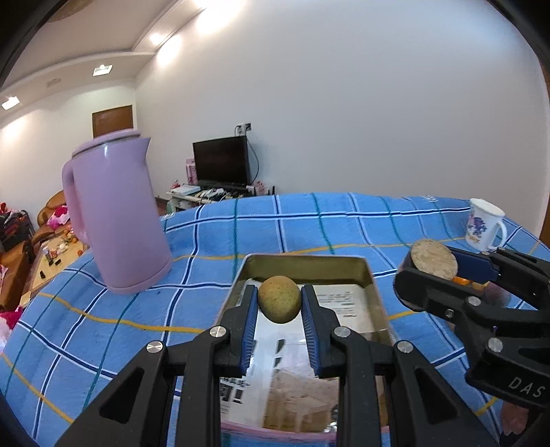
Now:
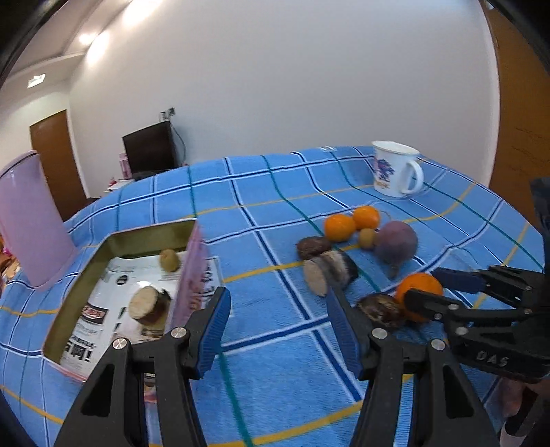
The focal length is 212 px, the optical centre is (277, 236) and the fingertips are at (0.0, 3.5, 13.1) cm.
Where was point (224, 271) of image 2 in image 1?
[387, 309]
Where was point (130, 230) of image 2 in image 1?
[281, 256]
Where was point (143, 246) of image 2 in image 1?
[290, 274]
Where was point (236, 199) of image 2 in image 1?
[364, 237]
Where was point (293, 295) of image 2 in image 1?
[441, 332]
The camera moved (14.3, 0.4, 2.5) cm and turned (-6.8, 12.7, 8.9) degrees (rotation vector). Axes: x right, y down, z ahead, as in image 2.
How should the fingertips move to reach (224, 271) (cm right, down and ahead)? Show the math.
Match in image 1: (387, 309)
Lens distortion: too large to triangulate
Estimated depth ≈ 22.6 cm
Right of the camera ≈ -5.8 cm
Down from the camera ≈ 3.8 cm
Offset = (right, down, depth) - fingertips = (-5.8, 3.8, 22.6) - (0.0, 3.5, 13.1) = (-5.8, 0.3, 9.5) cm
Is that point where the fingertips would close? no
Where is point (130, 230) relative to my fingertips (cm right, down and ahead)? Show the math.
Match in image 1: (281, 256)
Lens distortion: too large to triangulate
Estimated depth ≈ 23.1 cm
Right of the camera ≈ -19.4 cm
Down from the camera ≈ -0.8 cm
Offset = (right, down, depth) - fingertips = (-19.4, -0.8, 23.1) - (0.0, 3.5, 13.1) = (-19.4, -4.3, 10.0) cm
Is that point where the fingertips would close? no
